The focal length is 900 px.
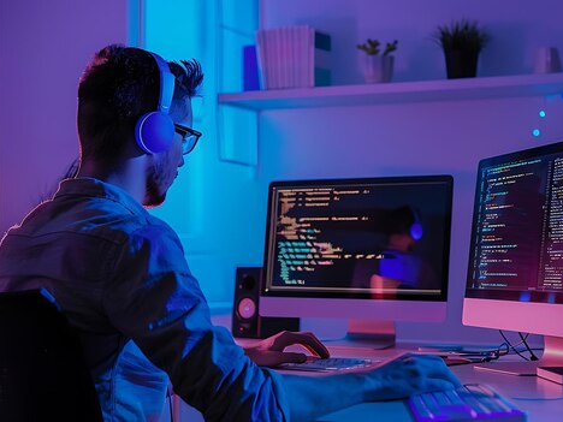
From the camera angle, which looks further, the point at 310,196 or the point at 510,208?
the point at 310,196

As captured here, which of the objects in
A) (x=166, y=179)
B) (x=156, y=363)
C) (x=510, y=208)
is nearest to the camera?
(x=156, y=363)

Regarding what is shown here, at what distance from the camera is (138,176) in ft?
5.63

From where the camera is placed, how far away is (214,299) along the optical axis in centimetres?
321

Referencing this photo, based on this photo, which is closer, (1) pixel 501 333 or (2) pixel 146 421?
(2) pixel 146 421

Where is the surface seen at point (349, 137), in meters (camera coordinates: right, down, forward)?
(0.24, -0.26, 3.19)

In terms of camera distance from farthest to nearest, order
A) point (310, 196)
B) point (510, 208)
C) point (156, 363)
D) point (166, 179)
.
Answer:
1. point (310, 196)
2. point (510, 208)
3. point (166, 179)
4. point (156, 363)

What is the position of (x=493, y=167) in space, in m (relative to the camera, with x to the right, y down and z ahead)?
(0.54, -0.11, 2.29)

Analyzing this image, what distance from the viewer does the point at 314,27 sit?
10.7ft

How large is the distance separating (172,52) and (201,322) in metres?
1.78

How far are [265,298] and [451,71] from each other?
95 cm

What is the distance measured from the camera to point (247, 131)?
3307 mm

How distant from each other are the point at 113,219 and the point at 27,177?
1.68m

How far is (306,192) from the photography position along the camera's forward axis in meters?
2.68

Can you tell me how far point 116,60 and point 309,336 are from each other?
0.88m

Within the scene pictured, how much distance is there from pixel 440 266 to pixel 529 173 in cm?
47

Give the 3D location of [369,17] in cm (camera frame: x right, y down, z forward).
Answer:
(31, -68, 316)

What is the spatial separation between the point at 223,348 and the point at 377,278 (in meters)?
1.20

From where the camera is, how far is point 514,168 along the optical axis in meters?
2.18

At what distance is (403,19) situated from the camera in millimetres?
3114

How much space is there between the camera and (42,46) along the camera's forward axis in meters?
3.04

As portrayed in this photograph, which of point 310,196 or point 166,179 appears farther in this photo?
point 310,196

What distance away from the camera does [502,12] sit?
2.97 metres
